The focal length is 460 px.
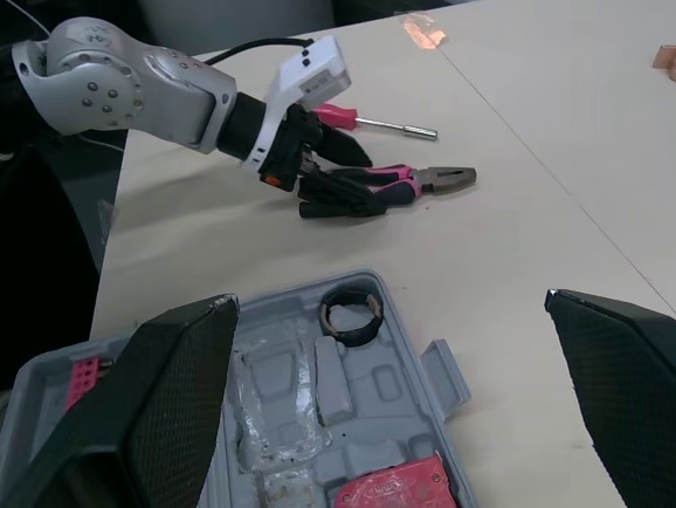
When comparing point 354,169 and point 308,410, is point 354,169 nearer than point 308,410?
No

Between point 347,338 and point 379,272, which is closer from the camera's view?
point 347,338

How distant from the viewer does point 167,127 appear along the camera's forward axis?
1.130 feet

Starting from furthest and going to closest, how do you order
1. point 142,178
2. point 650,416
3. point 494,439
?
point 142,178 > point 494,439 > point 650,416

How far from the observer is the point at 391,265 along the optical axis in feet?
1.157

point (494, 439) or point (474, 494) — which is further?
point (494, 439)

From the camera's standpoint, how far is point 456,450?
0.830ft

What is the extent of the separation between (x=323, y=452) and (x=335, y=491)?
0.021 m

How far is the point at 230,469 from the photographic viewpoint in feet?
0.818

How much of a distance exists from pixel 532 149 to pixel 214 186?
11.96 inches

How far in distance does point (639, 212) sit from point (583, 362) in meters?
0.342

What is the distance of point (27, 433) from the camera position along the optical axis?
0.278 metres

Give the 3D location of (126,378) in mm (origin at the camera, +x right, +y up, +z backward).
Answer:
(-29, -17, -65)

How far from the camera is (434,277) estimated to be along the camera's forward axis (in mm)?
339

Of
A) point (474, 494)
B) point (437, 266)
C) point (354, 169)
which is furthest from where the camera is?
point (354, 169)

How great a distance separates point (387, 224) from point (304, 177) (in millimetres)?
78

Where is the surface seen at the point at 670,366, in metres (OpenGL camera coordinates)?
(0.047, -0.016, -0.064)

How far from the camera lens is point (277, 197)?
1.395 feet

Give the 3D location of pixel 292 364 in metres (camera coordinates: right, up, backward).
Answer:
(-0.028, -0.070, -0.295)

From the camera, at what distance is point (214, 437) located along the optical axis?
86mm

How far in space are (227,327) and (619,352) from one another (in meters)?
0.072

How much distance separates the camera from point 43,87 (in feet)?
0.974

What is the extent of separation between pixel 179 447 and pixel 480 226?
13.23 inches
